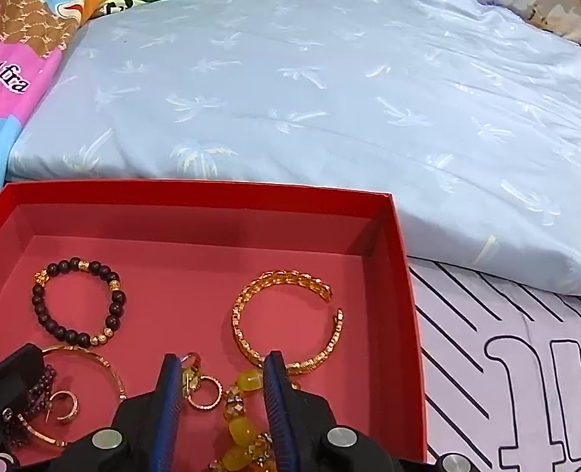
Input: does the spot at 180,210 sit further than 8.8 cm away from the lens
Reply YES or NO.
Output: YES
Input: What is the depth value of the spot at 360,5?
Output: 58.6 cm
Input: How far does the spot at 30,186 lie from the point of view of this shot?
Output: 20.0 cm
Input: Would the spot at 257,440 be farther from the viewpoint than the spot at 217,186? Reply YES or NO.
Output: NO
